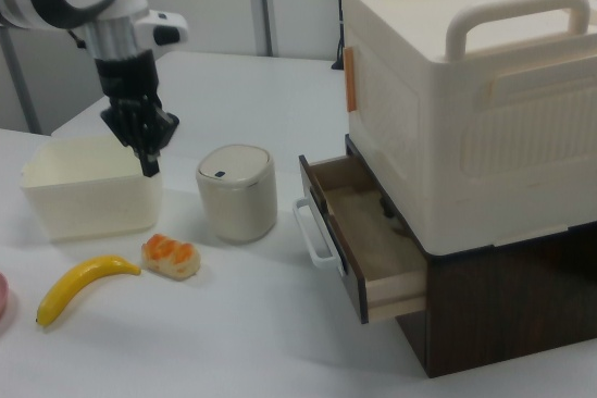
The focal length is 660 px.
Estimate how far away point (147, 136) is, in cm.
88.9
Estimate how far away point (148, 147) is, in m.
0.897
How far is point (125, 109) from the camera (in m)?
0.880
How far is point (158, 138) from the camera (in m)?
0.869
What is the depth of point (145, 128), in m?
0.879
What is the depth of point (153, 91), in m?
0.853
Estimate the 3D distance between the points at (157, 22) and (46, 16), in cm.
14.7
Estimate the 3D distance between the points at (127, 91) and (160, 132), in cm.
6.6
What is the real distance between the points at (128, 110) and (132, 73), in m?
0.067
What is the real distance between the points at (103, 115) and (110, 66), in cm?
10.8
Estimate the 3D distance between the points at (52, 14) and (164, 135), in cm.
22.0
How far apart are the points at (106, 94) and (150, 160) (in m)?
0.112
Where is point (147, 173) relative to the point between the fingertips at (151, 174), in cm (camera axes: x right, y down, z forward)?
-0.4, -0.1, -1.3
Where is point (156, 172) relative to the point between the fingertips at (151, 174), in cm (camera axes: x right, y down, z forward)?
0.8, -0.2, -1.3
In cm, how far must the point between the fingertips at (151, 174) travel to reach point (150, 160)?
3.1
